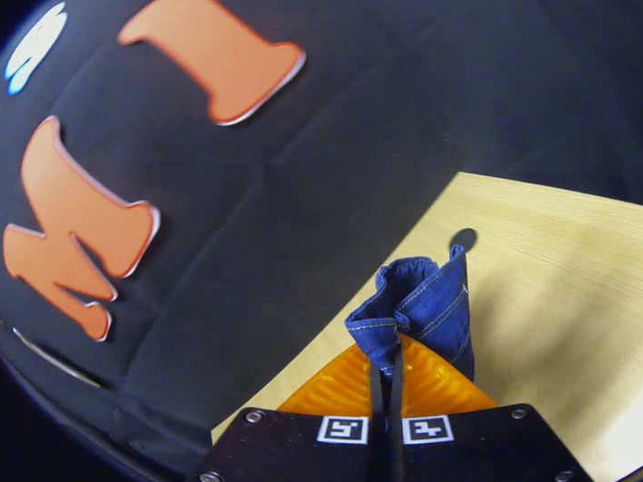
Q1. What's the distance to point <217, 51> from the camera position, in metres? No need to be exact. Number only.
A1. 0.29

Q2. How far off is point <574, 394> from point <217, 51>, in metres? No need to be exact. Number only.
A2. 0.58

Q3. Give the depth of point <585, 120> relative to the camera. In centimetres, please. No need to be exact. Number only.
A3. 26

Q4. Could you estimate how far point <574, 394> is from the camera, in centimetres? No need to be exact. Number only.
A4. 14

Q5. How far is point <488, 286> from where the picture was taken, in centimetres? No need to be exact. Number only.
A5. 30

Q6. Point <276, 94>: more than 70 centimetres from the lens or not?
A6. nope

